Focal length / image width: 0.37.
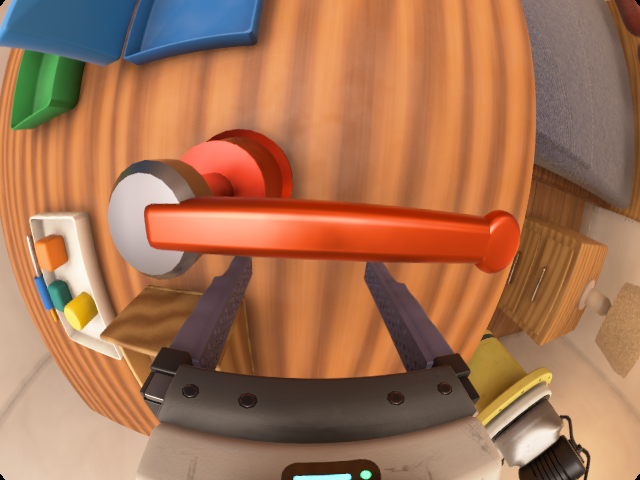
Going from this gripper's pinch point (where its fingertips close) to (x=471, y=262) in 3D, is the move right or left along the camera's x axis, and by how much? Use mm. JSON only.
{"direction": "right", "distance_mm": 64}

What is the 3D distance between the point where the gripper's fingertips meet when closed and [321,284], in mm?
67

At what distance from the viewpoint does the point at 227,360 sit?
158 mm

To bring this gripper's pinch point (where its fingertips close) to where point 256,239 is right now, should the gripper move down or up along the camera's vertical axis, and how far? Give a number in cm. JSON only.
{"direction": "up", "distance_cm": 1.9}

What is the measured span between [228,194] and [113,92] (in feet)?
0.693

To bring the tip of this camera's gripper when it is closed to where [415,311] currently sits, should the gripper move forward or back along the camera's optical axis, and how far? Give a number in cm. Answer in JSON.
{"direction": "back", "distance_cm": 6.3}

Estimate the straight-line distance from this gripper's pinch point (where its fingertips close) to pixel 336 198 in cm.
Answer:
6.8

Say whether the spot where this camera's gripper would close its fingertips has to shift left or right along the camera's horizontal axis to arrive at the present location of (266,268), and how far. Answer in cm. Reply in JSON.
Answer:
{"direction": "left", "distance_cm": 4.3}

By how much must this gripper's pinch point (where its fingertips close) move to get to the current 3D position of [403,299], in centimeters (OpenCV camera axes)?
(5.0, 1.2, -5.3)

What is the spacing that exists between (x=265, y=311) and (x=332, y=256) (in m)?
0.189

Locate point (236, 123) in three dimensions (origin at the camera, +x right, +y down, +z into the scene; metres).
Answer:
(-0.070, -0.098, 0.176)

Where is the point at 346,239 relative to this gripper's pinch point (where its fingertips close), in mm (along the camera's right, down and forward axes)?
(15, -19, -99)

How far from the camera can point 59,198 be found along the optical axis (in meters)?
0.174

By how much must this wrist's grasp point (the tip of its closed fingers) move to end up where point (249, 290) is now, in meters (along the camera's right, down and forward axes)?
(-0.062, 0.031, 0.060)

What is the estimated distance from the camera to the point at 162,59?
145 mm

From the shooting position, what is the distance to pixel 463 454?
0.030 meters

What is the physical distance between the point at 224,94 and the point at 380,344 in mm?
308

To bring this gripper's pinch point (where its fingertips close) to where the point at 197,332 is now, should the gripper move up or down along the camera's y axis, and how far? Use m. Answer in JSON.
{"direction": "down", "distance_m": 0.017}

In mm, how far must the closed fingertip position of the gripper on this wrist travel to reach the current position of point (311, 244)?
101

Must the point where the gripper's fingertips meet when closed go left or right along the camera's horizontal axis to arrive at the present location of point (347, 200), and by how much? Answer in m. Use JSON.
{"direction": "right", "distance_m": 0.031}
